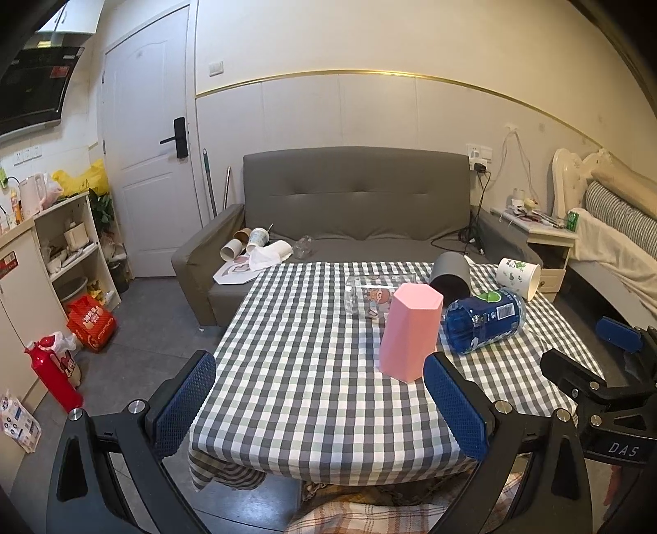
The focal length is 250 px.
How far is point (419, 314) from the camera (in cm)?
21.9
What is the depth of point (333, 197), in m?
1.155
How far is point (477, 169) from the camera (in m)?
1.048
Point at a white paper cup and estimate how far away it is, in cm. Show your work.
Pixel: (233, 247)
Opposite edges: (222, 258), (241, 241)
Apparent size = √((241 - 222)² + (258 - 241)²) = 25 px
True size ≈ 11.3 cm
Depth = focal length × true size / apparent size = 250 × 11.3 / 25 = 113.0 cm
